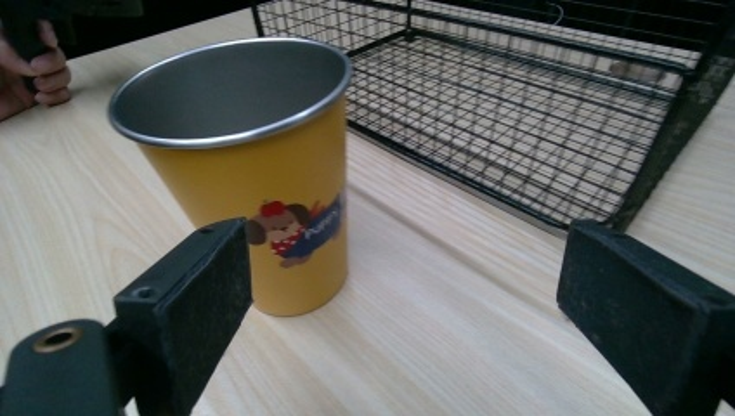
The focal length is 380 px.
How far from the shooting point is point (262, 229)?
0.457 ft

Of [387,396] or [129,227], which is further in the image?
[129,227]

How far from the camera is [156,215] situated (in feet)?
0.827

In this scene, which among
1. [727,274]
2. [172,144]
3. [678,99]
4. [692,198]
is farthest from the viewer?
[692,198]

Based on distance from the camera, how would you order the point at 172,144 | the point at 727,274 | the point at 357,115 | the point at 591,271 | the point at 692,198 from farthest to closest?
the point at 357,115 > the point at 692,198 > the point at 727,274 > the point at 172,144 > the point at 591,271

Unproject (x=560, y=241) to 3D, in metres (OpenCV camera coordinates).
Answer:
(0.111, 0.020, 0.216)

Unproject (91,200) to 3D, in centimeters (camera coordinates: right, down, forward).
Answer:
(-19.8, -0.5, 26.8)

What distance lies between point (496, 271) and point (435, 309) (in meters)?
0.042

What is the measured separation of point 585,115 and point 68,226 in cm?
39.2

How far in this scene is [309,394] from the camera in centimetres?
16.2

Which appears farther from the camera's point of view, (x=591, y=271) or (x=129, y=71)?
(x=129, y=71)

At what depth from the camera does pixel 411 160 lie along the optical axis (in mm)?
279

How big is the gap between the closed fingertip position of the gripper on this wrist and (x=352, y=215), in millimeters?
130

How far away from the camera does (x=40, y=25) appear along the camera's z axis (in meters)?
0.345

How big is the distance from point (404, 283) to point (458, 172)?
93mm

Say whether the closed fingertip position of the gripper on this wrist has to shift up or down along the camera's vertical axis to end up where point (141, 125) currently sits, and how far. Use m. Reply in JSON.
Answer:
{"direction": "up", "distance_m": 0.037}

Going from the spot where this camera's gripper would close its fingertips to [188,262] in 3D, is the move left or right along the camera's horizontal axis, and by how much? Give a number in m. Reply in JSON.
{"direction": "left", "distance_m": 0.042}

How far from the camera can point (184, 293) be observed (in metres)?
0.063

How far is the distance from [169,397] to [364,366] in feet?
0.395

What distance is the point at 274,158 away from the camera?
0.118m

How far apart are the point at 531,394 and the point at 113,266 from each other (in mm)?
233

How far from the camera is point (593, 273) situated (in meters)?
0.081

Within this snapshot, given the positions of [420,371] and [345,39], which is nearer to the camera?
[420,371]

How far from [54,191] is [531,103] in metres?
0.386

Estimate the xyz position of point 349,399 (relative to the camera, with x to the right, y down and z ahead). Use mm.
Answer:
(-7, 82, 160)

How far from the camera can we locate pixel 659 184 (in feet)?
0.806

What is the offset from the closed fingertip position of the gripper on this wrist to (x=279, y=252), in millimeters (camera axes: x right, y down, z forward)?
(-44, 11, 38)
